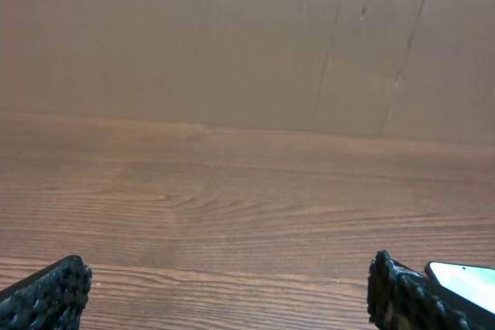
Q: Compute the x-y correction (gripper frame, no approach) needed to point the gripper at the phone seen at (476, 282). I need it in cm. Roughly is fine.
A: Move 25 cm to the right and 16 cm down.
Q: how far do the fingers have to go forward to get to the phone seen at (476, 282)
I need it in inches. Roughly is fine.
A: Something like 6 in.
